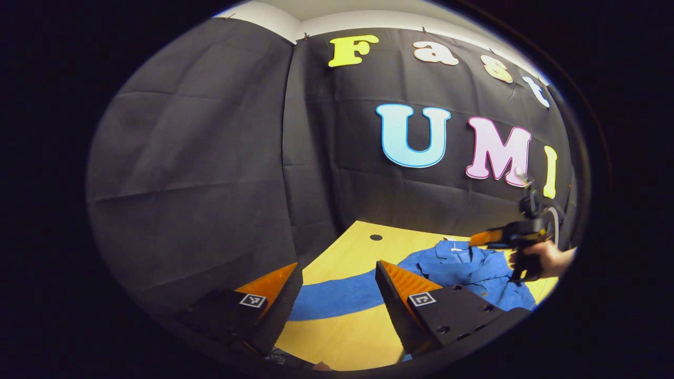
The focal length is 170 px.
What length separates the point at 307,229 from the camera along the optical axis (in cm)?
89.3

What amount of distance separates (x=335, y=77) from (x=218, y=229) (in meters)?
0.91

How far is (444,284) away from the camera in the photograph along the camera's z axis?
0.32 m

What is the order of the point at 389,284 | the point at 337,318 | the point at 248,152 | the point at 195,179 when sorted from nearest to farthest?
the point at 389,284
the point at 337,318
the point at 195,179
the point at 248,152

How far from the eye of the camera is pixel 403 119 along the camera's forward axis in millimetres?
582

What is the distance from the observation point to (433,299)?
64mm

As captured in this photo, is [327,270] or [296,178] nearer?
[327,270]

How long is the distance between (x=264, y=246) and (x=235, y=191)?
12.32 inches

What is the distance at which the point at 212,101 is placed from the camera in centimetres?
41.8

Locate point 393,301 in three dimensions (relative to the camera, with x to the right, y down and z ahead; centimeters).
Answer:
(3.6, 7.8, 8.2)

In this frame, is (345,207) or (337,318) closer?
(337,318)

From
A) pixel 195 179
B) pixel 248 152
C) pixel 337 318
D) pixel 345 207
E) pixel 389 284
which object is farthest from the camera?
pixel 345 207

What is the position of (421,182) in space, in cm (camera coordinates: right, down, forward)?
(35.7, -5.4, 64.9)

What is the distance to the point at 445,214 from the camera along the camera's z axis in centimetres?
64.6

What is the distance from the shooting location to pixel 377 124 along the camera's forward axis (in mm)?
642

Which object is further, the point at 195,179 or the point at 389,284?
the point at 195,179

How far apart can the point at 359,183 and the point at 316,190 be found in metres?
0.23

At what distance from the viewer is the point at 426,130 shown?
0.56 m

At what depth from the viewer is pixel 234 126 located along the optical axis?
0.53m

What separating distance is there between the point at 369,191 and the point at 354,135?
30.3 cm

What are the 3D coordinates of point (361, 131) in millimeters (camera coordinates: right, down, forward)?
(105, -308, 682)

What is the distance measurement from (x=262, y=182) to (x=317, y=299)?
56.5 cm

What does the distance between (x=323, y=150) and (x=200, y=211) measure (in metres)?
0.63
